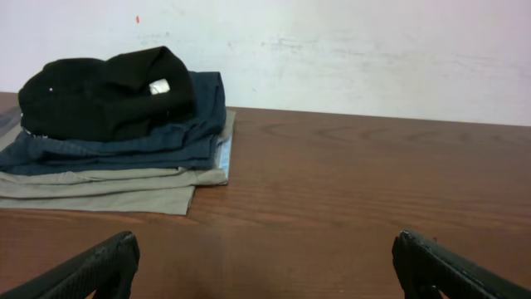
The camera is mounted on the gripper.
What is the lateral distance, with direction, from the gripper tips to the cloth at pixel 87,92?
left 0.25 m
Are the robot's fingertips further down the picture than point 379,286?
no
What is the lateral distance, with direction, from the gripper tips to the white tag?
left 0.17 m
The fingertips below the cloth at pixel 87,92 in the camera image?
yes
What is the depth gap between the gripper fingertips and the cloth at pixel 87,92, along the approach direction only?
0.30 m
